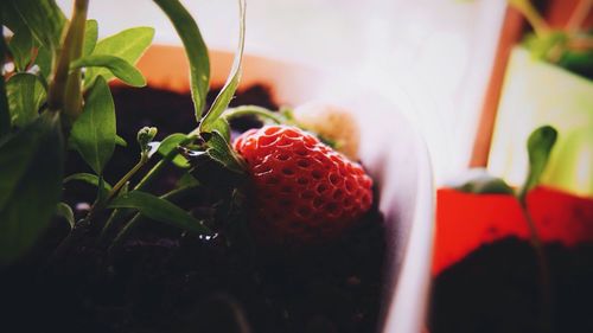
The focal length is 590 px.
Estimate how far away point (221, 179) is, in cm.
13.6
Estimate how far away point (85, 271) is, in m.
0.134
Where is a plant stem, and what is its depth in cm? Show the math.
Location: (541, 268)
Endpoints: (524, 198), (550, 331)
Span in pixels = √((550 - 524)² + (331 - 198)²) = 136 px
Real span ≈ 4.6 cm
Depth = focal length · real span / span in pixels = 590 · 4.6 / 136 = 20.0 cm
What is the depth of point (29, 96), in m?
0.132
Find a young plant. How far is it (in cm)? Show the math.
Location: (531, 180)
Endpoints: (529, 135), (543, 330)
Span in pixels = √((543 - 529)² + (330 - 135)²) = 196 px
Real span ≈ 5.6 cm
Depth = focal length · real span / span in pixels = 590 · 5.6 / 196 = 16.9 cm
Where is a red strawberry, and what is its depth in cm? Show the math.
Location: (301, 186)
Endpoints: (236, 140), (351, 224)
Span in pixels = √((351 - 236)² + (224 - 140)²) = 142 px
Real span ≈ 3.7 cm
Depth = focal length · real span / span in pixels = 590 · 3.7 / 142 = 15.4 cm
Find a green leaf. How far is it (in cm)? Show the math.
Location: (159, 211)
Endpoints: (116, 197), (211, 232)
Span in pixels = √((211 - 116)² + (232 - 197)²) = 101 px
Real span ≈ 2.2 cm
Depth = focal length · real span / span in pixels = 590 · 2.2 / 101 = 12.9 cm
